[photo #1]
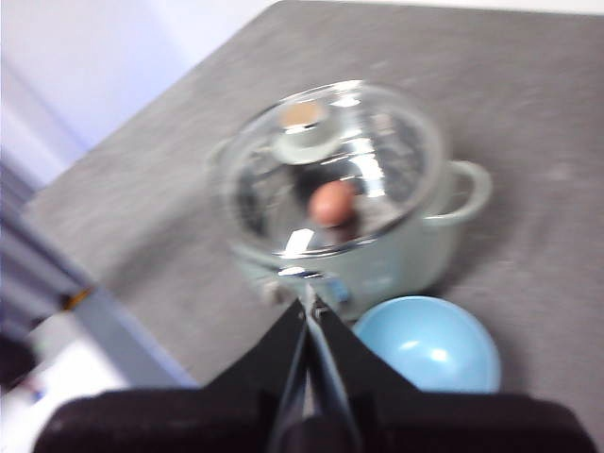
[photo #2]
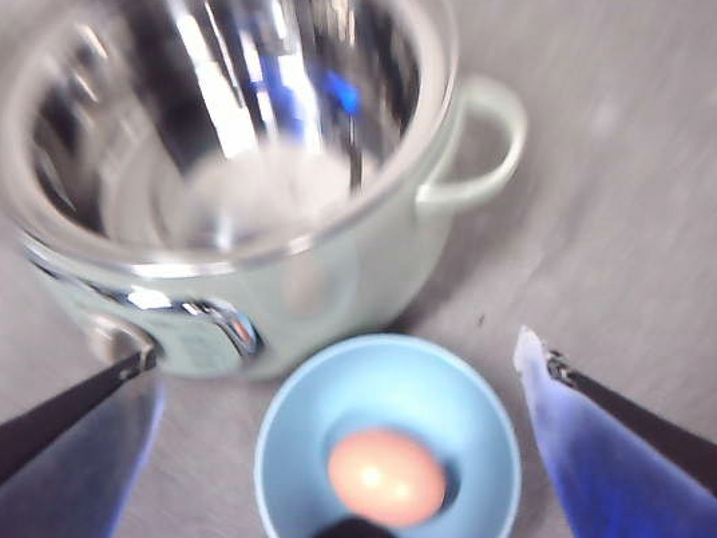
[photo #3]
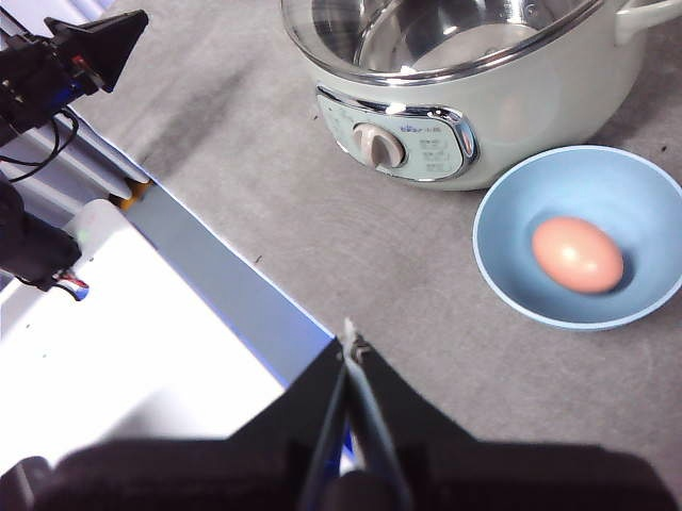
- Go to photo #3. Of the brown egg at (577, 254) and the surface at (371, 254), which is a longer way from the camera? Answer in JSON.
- {"answer": "surface at (371, 254)"}
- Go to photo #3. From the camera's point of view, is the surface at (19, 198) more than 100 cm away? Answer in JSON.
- {"answer": false}
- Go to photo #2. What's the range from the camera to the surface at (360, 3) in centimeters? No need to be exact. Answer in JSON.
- {"answer_cm": 34}
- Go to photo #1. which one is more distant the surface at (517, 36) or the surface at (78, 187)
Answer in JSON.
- {"answer": "surface at (78, 187)"}
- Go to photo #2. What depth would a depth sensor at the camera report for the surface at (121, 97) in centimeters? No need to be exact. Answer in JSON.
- {"answer_cm": 36}
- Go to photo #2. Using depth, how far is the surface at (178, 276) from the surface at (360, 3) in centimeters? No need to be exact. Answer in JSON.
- {"answer_cm": 20}
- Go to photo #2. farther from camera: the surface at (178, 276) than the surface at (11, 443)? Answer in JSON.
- {"answer": true}
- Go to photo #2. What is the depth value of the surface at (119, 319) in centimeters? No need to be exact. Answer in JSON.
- {"answer_cm": 27}
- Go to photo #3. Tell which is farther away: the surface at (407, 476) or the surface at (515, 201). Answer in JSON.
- {"answer": "surface at (515, 201)"}
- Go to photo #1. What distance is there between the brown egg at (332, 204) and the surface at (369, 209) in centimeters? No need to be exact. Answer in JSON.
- {"answer_cm": 8}
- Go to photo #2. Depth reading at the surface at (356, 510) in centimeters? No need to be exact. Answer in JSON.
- {"answer_cm": 31}
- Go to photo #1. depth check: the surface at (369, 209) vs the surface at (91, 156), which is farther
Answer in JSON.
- {"answer": "surface at (91, 156)"}
